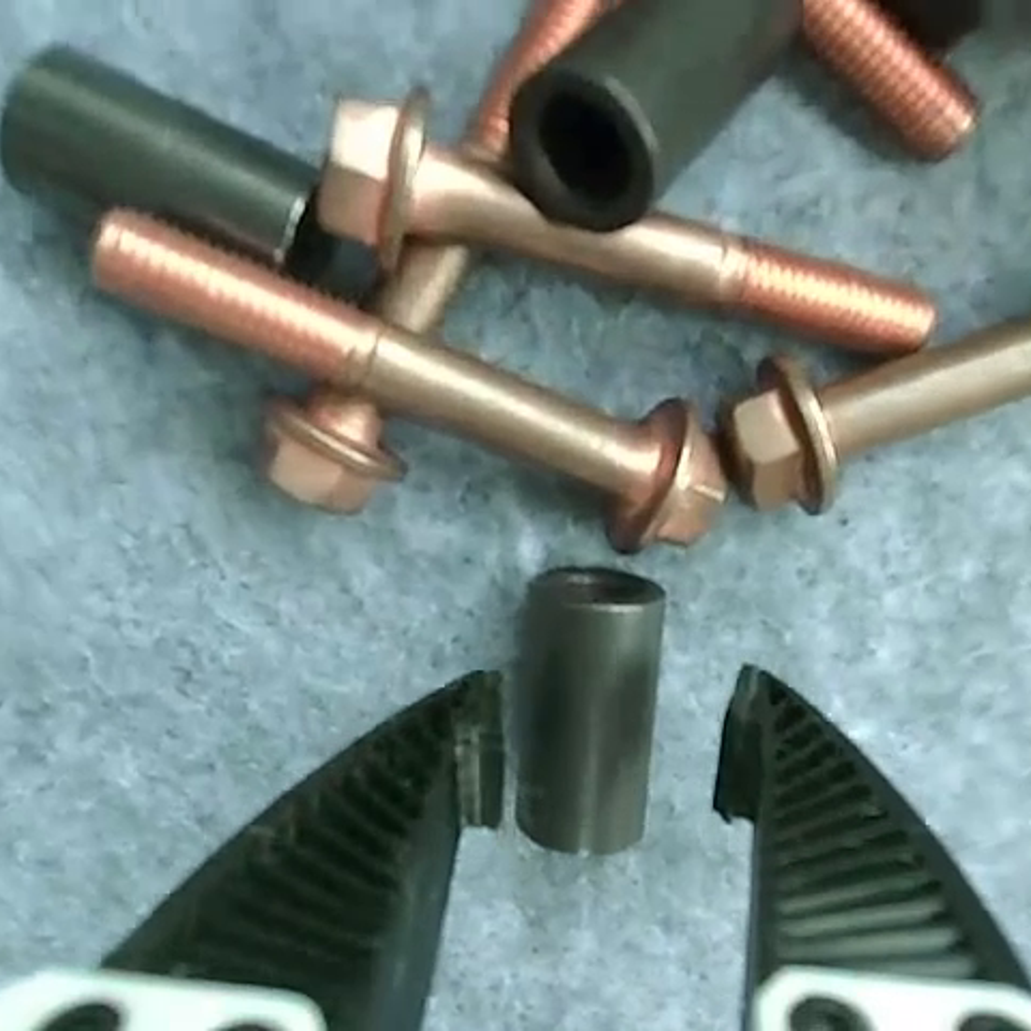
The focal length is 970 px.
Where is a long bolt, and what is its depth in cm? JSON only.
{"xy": [400, 361], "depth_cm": 11.0}
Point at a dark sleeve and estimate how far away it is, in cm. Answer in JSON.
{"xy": [591, 712], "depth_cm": 12.2}
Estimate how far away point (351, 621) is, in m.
0.13
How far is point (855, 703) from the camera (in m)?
0.14
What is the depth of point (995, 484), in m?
0.13
